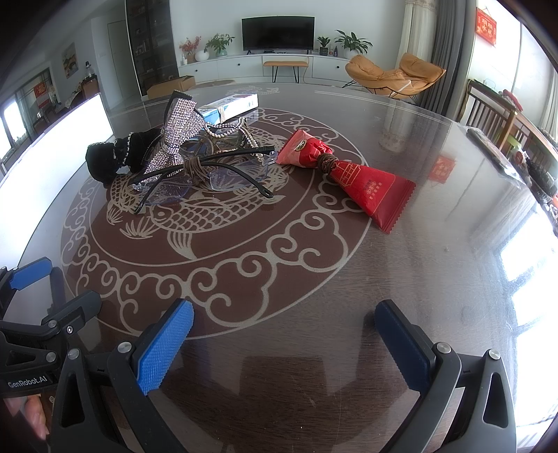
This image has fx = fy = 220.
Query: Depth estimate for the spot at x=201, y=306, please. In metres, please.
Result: about 0.114 metres
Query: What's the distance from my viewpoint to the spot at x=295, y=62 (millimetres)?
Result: about 1808 millimetres
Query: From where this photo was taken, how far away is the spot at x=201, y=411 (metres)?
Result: about 0.078 metres
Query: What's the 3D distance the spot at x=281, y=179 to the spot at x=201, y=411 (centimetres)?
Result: about 17.6 centimetres
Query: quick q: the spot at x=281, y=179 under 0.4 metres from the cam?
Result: yes
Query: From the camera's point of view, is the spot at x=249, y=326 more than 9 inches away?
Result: no
